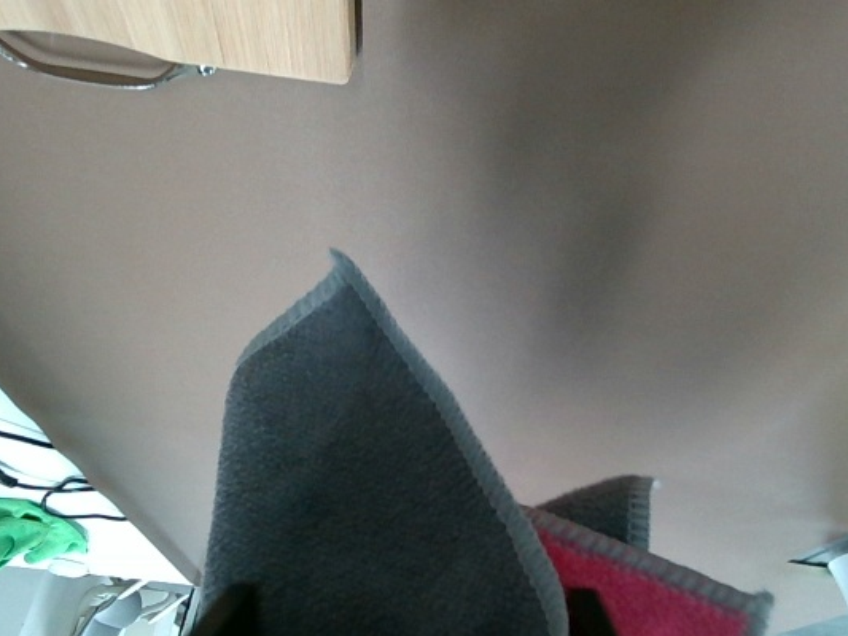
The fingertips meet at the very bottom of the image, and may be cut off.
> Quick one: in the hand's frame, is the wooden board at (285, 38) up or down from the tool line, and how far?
Up: 18.9 centimetres
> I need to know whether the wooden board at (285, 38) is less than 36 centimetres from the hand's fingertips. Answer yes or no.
Yes
